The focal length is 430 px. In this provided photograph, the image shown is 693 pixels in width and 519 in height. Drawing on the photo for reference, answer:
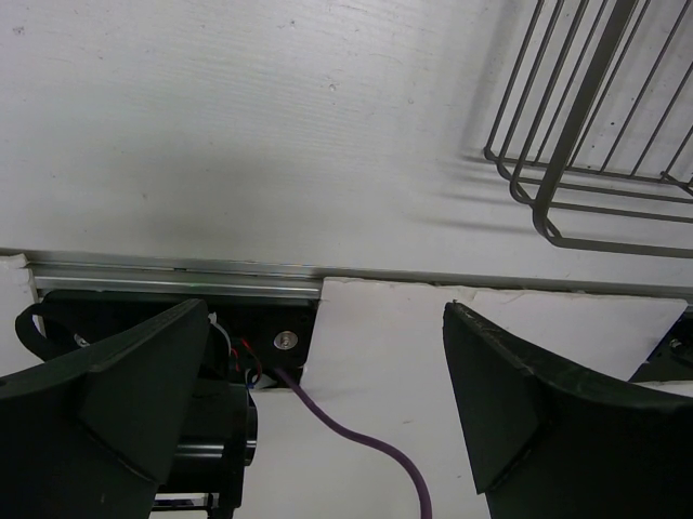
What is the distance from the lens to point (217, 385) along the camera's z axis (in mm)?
243

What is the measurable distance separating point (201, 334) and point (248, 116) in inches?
6.63

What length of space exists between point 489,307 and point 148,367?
0.343 metres

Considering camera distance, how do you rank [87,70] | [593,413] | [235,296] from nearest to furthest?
[593,413], [87,70], [235,296]

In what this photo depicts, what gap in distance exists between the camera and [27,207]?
267mm

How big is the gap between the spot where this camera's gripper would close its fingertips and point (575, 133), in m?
0.147

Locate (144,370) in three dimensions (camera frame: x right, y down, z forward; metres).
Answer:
(-0.047, 0.026, 0.103)

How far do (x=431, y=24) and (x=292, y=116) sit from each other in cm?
10.2

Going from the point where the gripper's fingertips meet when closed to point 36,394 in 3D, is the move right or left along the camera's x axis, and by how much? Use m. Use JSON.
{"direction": "left", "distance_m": 0.043}

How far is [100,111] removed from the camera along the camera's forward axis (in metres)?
0.247

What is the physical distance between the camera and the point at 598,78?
183 mm

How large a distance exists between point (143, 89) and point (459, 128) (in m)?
0.206

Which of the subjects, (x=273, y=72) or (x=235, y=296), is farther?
(x=235, y=296)

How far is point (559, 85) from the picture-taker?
297mm

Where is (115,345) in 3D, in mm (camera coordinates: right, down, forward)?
(-52, 19, 99)

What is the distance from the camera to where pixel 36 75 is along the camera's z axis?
231mm

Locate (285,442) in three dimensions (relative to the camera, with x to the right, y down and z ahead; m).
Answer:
(-0.055, 0.187, 0.440)

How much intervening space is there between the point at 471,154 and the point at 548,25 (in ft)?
0.302

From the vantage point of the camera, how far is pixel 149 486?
107 mm

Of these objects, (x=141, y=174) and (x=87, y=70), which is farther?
(x=141, y=174)

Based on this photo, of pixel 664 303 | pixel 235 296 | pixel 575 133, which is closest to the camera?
pixel 575 133

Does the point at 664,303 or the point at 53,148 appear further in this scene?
the point at 664,303

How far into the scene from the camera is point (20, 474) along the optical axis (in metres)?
0.065

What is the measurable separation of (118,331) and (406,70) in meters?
0.277

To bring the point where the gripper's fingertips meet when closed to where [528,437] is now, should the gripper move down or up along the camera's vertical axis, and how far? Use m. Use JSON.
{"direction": "down", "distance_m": 0.017}

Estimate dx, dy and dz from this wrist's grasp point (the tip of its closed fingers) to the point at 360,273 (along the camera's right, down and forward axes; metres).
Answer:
(0.023, -0.009, 0.200)

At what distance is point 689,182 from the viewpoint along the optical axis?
371 millimetres
